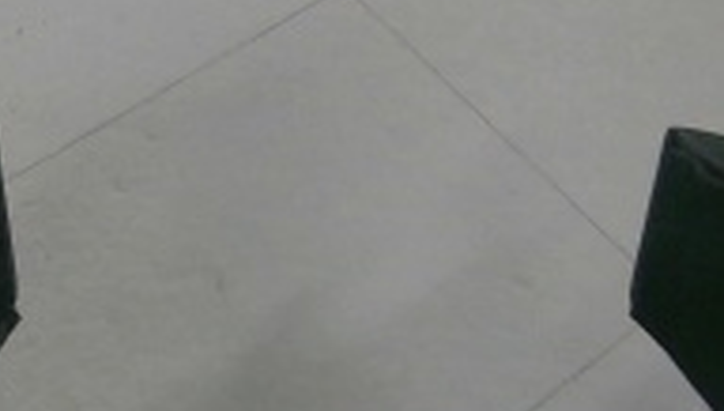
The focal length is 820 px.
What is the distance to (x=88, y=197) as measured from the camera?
0.152 meters

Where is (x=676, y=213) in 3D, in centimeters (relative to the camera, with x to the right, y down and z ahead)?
(3.5, 0.1, 9.6)

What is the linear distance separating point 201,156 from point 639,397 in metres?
0.089

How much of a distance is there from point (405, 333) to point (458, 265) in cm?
1.6

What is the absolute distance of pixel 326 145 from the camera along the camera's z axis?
16.1 centimetres

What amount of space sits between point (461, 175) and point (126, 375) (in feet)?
0.236

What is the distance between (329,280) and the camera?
0.146m

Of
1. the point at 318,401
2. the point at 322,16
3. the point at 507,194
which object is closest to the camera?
the point at 318,401

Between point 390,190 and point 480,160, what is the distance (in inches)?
0.73

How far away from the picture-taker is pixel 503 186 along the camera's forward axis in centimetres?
15.7

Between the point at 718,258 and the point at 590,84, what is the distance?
8.6 cm

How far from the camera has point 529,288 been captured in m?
0.147

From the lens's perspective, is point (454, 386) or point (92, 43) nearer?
point (454, 386)

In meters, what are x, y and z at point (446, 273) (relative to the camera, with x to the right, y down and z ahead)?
(0.015, 0.012, 0.148)

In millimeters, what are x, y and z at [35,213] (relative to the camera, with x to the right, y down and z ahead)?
(-62, 1, 150)

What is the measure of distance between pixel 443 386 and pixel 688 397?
40 millimetres

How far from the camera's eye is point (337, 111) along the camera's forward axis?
0.165m

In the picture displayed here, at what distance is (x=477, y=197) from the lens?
0.512 feet

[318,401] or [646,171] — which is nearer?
[318,401]

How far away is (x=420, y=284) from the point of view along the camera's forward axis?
14.6cm

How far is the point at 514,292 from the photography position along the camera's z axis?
0.147 m

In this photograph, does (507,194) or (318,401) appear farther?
(507,194)

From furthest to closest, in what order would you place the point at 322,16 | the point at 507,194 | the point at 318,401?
the point at 322,16 → the point at 507,194 → the point at 318,401
